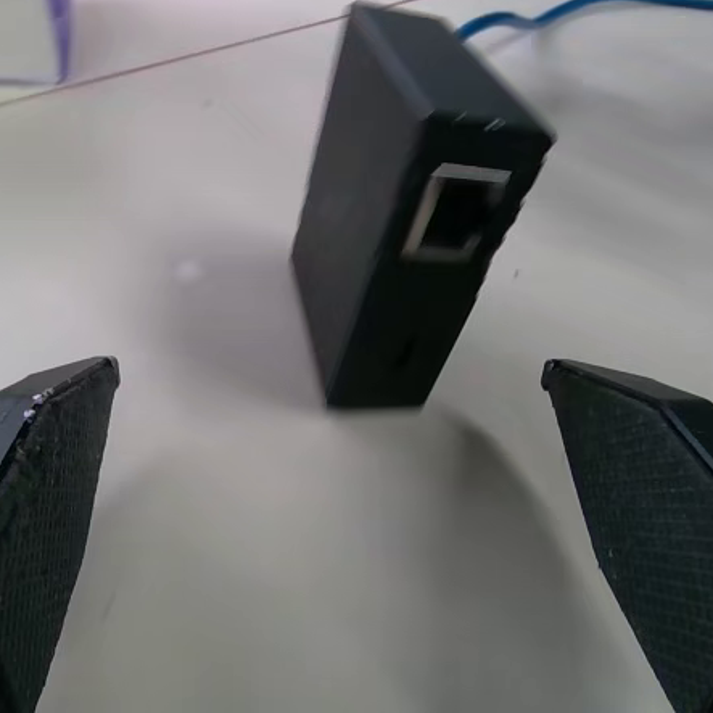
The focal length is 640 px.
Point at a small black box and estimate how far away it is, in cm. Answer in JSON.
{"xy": [428, 156], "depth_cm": 8.8}
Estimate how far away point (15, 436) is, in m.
0.068
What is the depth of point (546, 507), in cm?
11.0
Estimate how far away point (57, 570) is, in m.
0.075
